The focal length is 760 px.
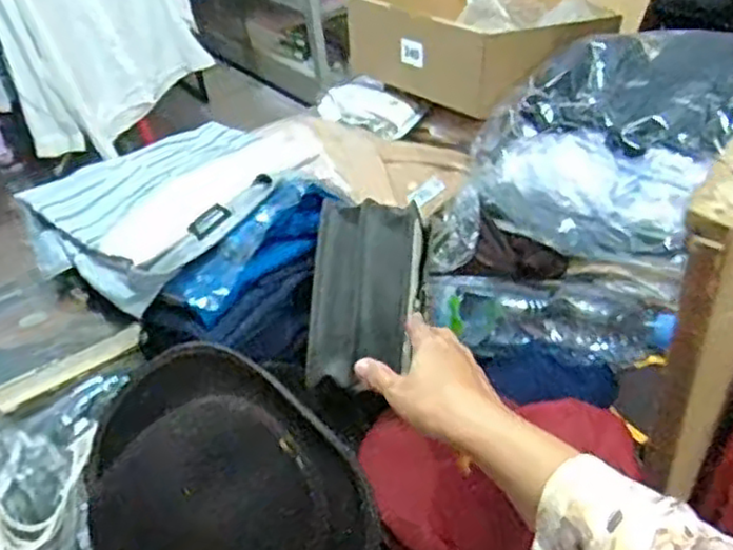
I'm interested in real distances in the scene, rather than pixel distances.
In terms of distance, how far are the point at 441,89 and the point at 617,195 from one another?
28.5 centimetres

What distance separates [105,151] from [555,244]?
1684 millimetres

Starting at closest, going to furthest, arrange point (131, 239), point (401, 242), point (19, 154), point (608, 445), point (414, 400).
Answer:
point (414, 400)
point (608, 445)
point (401, 242)
point (131, 239)
point (19, 154)

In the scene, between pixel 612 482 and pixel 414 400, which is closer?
pixel 612 482

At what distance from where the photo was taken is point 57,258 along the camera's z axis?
87.4cm

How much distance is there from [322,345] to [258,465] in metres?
0.126

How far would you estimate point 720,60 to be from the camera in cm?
76.2

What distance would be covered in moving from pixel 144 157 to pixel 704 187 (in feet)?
2.189

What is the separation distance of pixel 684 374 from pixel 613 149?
0.339 metres

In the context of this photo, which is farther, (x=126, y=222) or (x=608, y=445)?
(x=126, y=222)

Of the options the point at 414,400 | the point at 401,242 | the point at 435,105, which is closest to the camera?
the point at 414,400

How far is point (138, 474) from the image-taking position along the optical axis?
0.629 m

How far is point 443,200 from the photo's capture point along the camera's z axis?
0.873 meters

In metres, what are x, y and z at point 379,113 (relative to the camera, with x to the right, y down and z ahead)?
(0.021, -0.215, 1.012)

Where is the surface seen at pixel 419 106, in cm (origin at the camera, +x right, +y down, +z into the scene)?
(7.2, -22.1, 99.0)

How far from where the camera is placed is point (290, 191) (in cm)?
77.3

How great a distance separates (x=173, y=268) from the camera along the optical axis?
764 mm

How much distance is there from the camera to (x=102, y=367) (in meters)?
0.819

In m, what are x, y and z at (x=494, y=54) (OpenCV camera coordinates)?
(0.145, -0.248, 0.834)

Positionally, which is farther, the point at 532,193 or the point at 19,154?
the point at 19,154

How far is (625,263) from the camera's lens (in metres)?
0.747

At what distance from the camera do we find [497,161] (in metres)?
0.869

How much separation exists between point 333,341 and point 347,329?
0.017 meters
